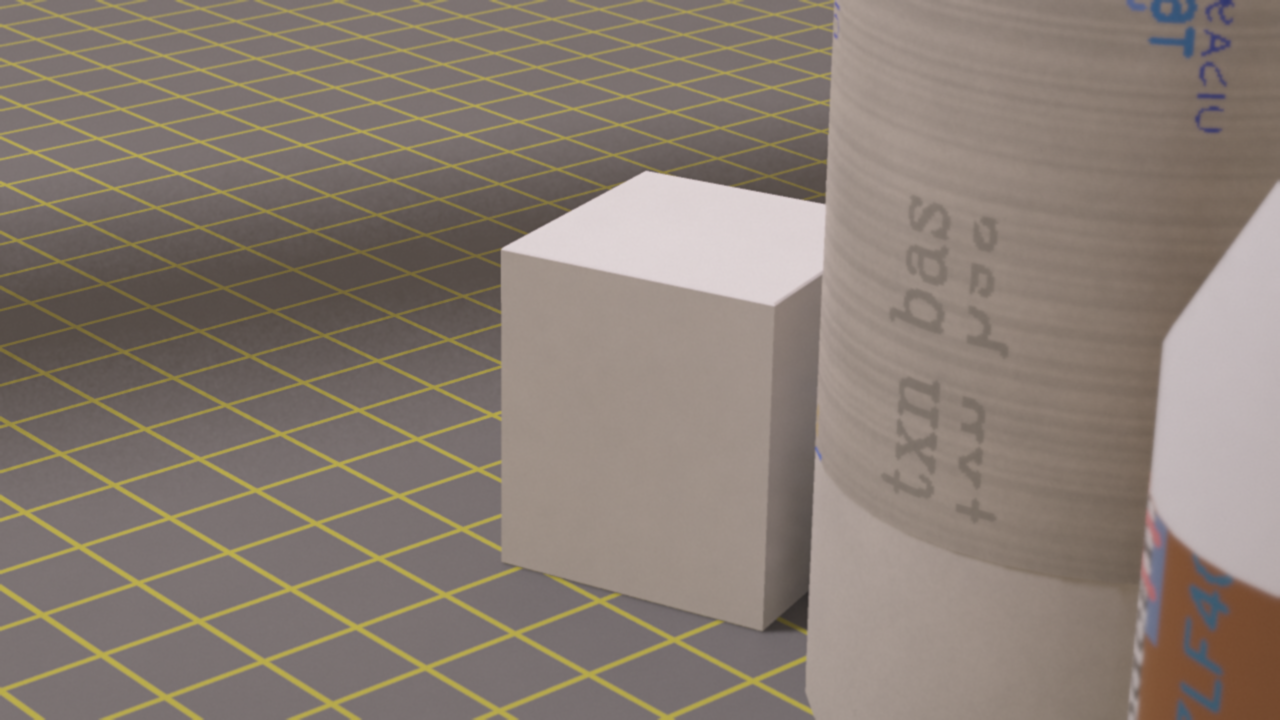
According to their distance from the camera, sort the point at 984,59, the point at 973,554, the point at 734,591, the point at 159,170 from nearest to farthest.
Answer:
the point at 984,59 < the point at 973,554 < the point at 734,591 < the point at 159,170

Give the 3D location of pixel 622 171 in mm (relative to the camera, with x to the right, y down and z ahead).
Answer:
(-4, -45, 659)

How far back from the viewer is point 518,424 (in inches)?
17.73

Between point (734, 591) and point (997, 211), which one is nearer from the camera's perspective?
point (997, 211)

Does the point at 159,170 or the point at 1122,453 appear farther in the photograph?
the point at 159,170

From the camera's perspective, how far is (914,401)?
1.227 ft

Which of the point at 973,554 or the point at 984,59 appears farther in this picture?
the point at 973,554

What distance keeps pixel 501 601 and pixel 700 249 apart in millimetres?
65

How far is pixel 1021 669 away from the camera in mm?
376

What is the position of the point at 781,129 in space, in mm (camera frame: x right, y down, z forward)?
(35, -57, 692)

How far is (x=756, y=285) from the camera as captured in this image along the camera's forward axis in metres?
0.427

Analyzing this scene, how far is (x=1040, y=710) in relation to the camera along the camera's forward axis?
0.377 meters

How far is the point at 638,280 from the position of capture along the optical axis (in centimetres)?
43.0

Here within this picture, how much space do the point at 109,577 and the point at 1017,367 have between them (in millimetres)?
167

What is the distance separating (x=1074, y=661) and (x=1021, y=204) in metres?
0.064

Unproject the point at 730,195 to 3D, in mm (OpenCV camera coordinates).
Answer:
(15, -28, 467)

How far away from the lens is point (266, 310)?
569 mm

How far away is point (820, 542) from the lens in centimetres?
40.5

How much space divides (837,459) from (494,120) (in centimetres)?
31.7

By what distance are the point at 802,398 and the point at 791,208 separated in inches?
1.59

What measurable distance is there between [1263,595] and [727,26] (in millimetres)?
536

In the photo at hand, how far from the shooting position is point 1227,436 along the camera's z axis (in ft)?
0.857

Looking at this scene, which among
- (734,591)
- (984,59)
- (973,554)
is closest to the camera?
(984,59)
